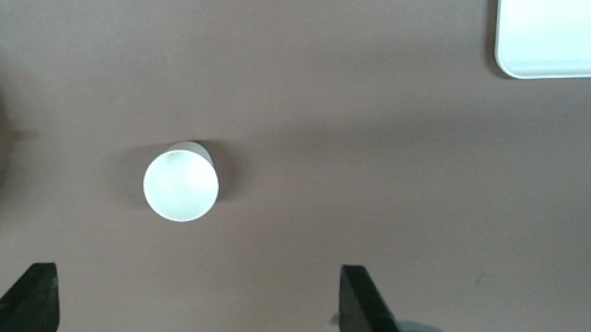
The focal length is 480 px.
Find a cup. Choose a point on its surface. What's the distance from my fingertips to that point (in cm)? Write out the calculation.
Where the fingertips would meet: pixel (198, 291), depth: about 16.4 cm
Cup: pixel (179, 182), depth: about 49.2 cm
Ahead = object depth - fingertip depth = 49.2 - 16.4 = 32.8 cm
Right of the fingertips: about -4.0 cm
Down from the fingertips: about 1.1 cm
Straight-line distance = sqrt(ahead^2 + right^2 + down^2) = sqrt(32.8^2 + (-4.0)^2 + 1.1^2) = 33.1 cm
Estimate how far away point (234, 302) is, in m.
0.604
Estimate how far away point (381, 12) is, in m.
0.545
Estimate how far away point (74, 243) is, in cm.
59.1
